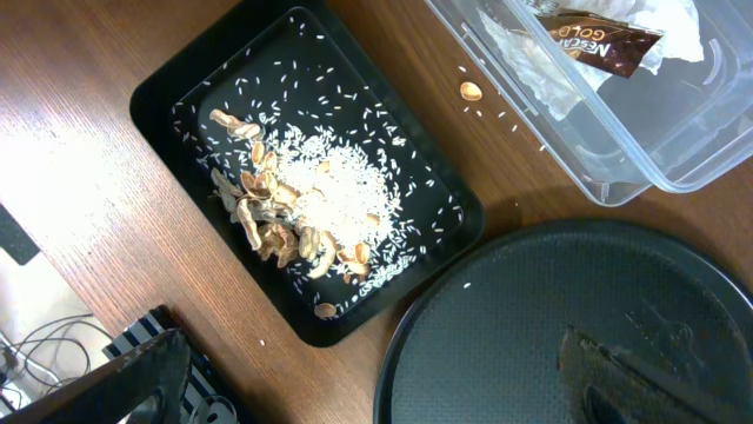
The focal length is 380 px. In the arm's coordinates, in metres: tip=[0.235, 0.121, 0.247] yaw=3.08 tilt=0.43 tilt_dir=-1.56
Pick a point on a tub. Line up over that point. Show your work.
Tub: pixel (613, 165)
Where the gripper would land: (384, 242)
Error right in the picture ≈ 0.203 m
Error up in the picture ≈ 0.073 m
Picture right, in the arm's axes = (cos(yaw), sin(yaw)) = (cos(3.08), sin(3.08)) = (-0.998, 0.062)
Picture up, in the arm's axes = (-sin(yaw), cos(yaw)) = (-0.062, -0.998)
Move = error right × picture right + error up × picture up = 0.203 × (-0.998, 0.062) + 0.073 × (-0.062, -0.998) = (-0.207, -0.060) m
Target = tip + move = (0.235, 0.121) + (-0.207, -0.060) = (0.028, 0.061) m
Length of the move = √((-0.207)² + (-0.060)²) = 0.216 m
Already lined up (within 0.02 m)? 0.216 ≥ 0.02, so no
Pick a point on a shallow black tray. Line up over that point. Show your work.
Shallow black tray: pixel (177, 88)
Where the gripper would land: (384, 242)
Error right in the picture ≈ -0.188 m
Error up in the picture ≈ 0.136 m
Picture right, in the arm's axes = (cos(yaw), sin(yaw)) = (cos(3.08), sin(3.08)) = (-0.998, 0.062)
Picture up, in the arm's axes = (-sin(yaw), cos(yaw)) = (-0.062, -0.998)
Move = error right × picture right + error up × picture up = -0.188 × (-0.998, 0.062) + 0.136 × (-0.062, -0.998) = (0.179, -0.147) m
Target = tip + move = (0.235, 0.121) + (0.179, -0.147) = (0.414, -0.026) m
Length of the move = √(0.179² + (-0.147)²) = 0.232 m
Already lined up (within 0.02 m)? 0.232 ≥ 0.02, so no
